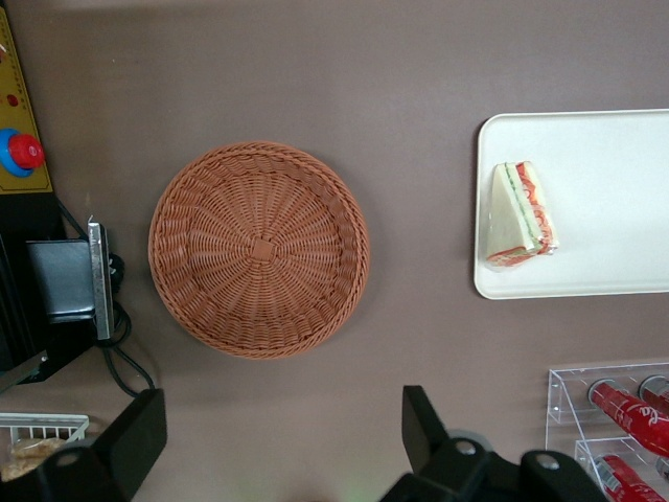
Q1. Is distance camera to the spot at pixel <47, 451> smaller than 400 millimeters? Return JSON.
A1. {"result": false}

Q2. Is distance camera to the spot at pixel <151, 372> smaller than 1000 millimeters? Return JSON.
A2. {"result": true}

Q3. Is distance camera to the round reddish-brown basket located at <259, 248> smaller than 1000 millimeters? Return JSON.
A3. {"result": true}

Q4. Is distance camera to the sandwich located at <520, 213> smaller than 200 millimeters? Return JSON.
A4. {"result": false}

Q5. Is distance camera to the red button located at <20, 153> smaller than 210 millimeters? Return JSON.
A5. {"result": false}

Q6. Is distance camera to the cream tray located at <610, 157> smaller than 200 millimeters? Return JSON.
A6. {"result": false}

